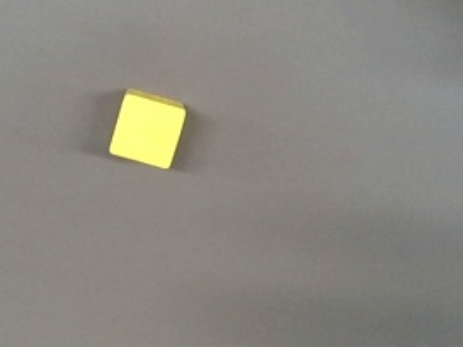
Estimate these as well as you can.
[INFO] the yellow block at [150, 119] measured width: 1.9 inches
